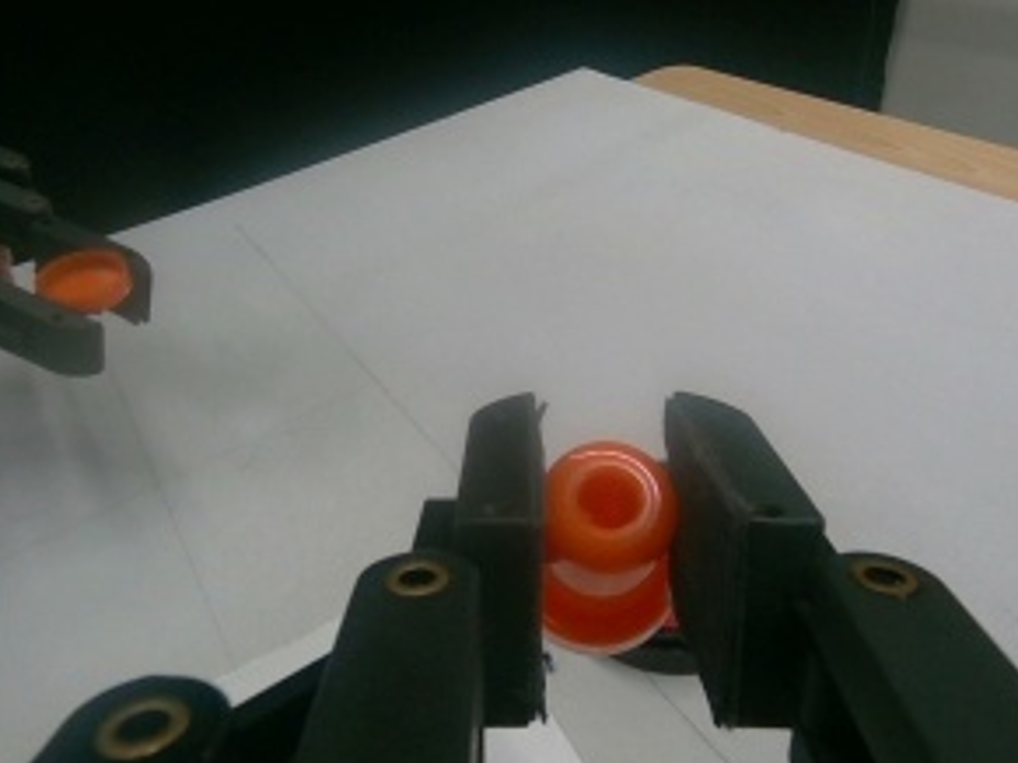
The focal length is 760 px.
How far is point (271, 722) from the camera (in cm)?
6.4
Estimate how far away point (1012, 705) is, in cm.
5.4
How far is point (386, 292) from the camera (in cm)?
36.6
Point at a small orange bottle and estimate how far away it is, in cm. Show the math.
Position in the image: (606, 491)
Edge pixels: (606, 653), (614, 443)
Size in pixels = √((614 − 606)² + (653 − 443)²) = 210 px
Real size ≈ 2.7 cm
Distance from the camera = focal length × real size ÷ size in pixels = 760 × 2.7 ÷ 210 = 9.8 cm
